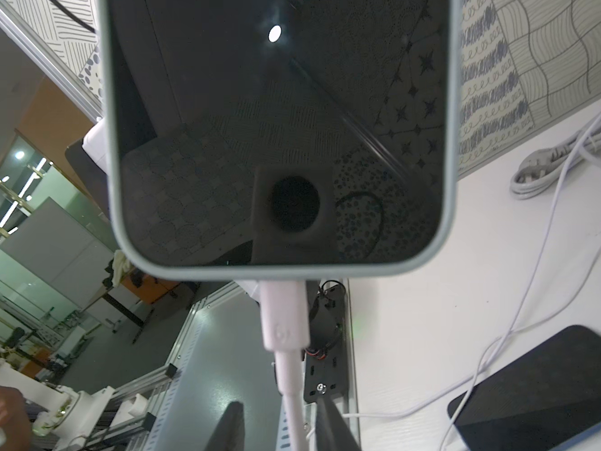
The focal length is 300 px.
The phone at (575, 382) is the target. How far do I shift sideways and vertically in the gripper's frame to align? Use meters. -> 0.25 m to the right, then 0.13 m down
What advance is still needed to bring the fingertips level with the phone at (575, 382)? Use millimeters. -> 122 mm
